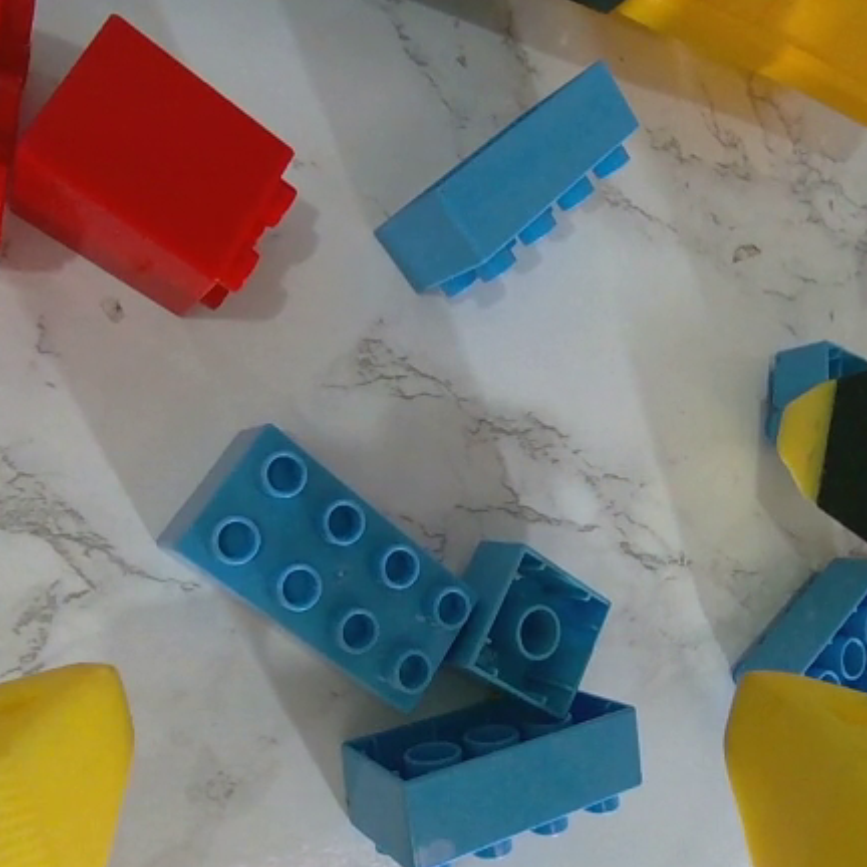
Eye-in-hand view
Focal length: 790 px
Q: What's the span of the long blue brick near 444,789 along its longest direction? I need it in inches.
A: 2.7 in
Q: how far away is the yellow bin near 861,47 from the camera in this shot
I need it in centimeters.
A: 23.4 cm
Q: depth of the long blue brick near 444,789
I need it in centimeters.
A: 16.0 cm
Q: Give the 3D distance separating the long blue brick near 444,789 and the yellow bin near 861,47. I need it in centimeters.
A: 24.2 cm
